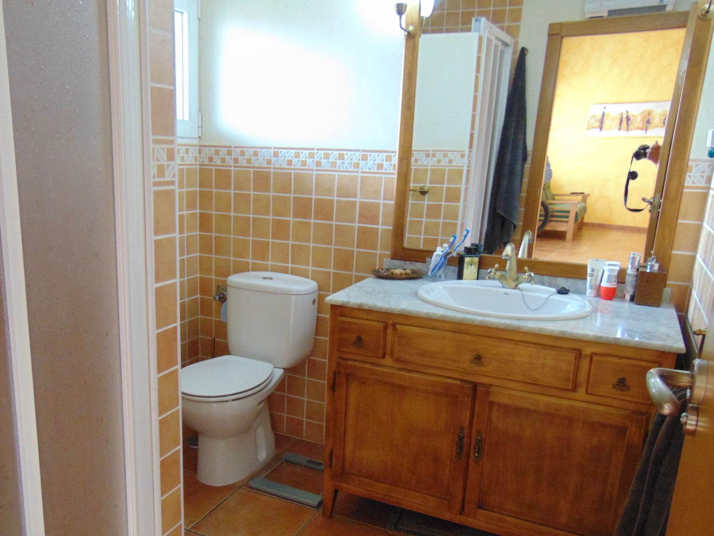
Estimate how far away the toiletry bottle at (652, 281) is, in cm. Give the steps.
Endpoints: (655, 255), (647, 305)
Physical span ~ 16.7 cm
Span in the image = sqrt((655 - 647)**2 + (305 - 255)**2) = 51 px
Focal length ~ 620 px
Distance from the camera = focal length * physical span / span in the image = 620 * 16.7 / 51 = 203.0 cm
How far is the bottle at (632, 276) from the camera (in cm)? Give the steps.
Endpoints: (636, 252), (627, 300)
Physical span ~ 16.5 cm
Span in the image = sqrt((636 - 627)**2 + (300 - 252)**2) = 49 px
Distance from the camera = focal length * physical span / span in the image = 620 * 16.5 / 49 = 208.8 cm
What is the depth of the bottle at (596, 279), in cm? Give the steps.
Endpoints: (597, 258), (589, 296)
Physical span ~ 13.3 cm
Span in the image = sqrt((597 - 589)**2 + (296 - 258)**2) = 39 px
Distance from the camera = focal length * physical span / span in the image = 620 * 13.3 / 39 = 211.4 cm
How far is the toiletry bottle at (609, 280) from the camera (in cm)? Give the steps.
Endpoints: (611, 264), (606, 300)
Physical span ~ 12.3 cm
Span in the image = sqrt((611 - 606)**2 + (300 - 264)**2) = 36 px
Distance from the camera = focal length * physical span / span in the image = 620 * 12.3 / 36 = 211.8 cm
